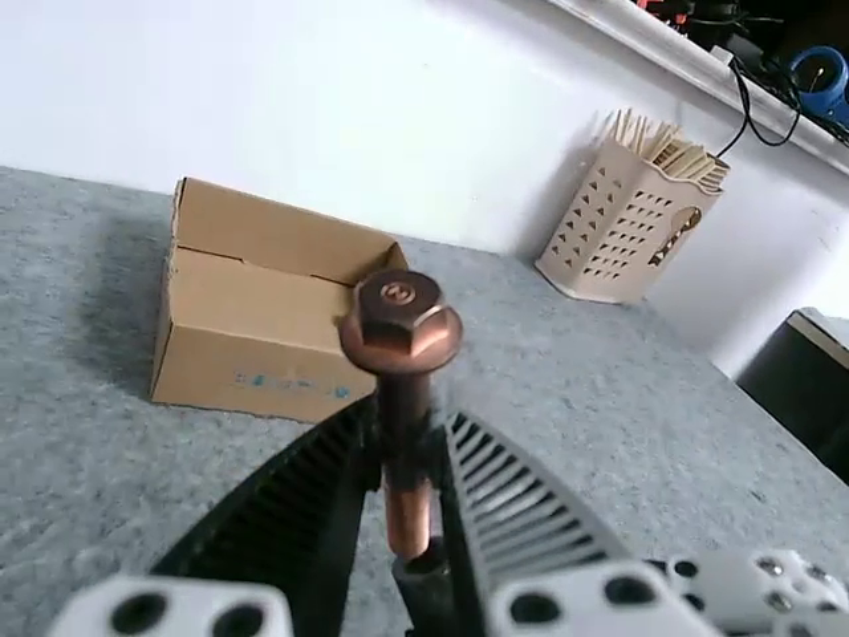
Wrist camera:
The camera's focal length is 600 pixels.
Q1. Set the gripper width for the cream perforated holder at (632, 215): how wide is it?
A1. 122 mm or so.

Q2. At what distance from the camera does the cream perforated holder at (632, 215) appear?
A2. The camera is 574 mm from the cream perforated holder at (632, 215).

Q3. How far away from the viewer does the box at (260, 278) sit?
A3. Close to 418 mm.

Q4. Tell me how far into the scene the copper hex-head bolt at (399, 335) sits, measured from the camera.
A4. Approximately 100 mm.

